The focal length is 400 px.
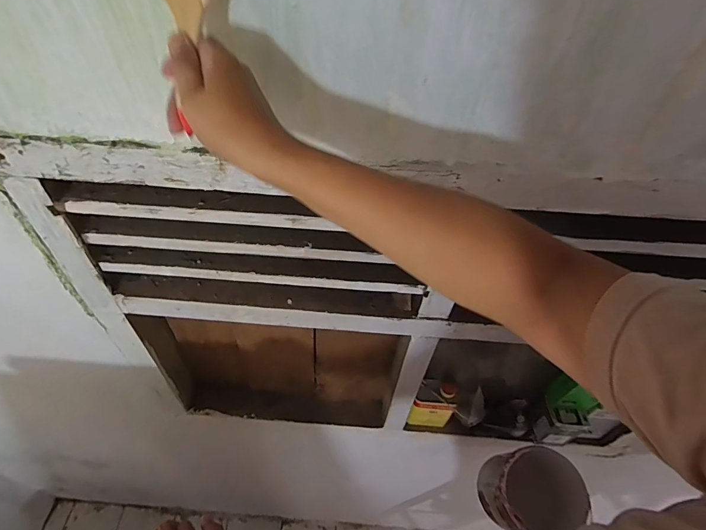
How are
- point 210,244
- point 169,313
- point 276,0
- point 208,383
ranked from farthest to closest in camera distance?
point 208,383 → point 169,313 → point 210,244 → point 276,0

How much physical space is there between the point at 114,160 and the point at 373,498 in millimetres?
2518

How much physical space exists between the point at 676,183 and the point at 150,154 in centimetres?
62.3

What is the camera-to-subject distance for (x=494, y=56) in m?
0.38

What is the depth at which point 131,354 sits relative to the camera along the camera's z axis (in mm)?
851

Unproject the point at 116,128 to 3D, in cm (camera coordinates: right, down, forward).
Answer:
(-27.7, -15.9, 44.5)

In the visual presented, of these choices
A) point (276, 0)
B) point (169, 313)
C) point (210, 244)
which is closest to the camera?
point (276, 0)

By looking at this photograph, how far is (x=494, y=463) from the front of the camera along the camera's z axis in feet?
3.40

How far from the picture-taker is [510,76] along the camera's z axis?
394 mm

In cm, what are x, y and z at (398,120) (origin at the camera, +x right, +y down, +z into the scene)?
(4.7, -15.5, 42.8)

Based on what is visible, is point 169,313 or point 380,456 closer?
point 169,313

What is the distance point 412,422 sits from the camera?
1.14 meters

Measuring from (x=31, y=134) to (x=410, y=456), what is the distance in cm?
251.1

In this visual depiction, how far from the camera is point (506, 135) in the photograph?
0.44m

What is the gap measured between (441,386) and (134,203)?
84.1cm

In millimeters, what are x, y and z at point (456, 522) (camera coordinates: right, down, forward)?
(596, 1506, 2374)

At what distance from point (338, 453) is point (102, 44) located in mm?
2567

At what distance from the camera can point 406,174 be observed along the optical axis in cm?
48.6

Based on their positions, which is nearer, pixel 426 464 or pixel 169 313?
pixel 169 313

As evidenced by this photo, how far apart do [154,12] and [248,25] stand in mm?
90

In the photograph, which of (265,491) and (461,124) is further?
(265,491)

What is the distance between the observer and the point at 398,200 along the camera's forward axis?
303 mm

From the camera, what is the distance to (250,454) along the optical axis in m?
2.44
